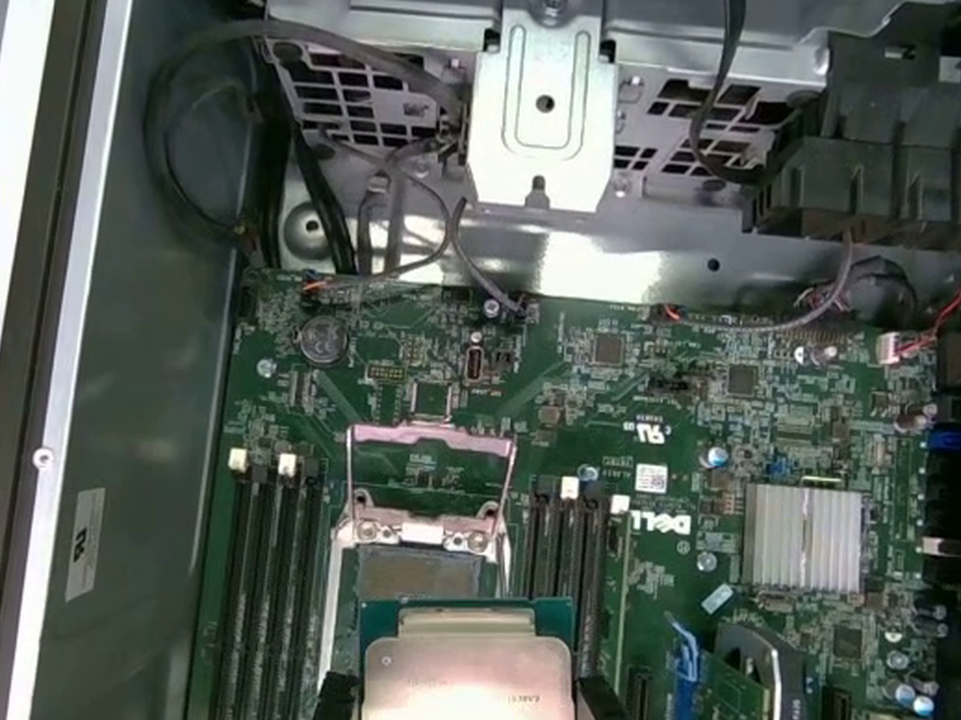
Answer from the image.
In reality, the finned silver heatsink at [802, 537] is 4.7 centimetres wide.
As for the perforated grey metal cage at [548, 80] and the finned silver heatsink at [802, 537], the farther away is the finned silver heatsink.
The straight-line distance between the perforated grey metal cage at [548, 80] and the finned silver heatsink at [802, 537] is 20.7 centimetres.
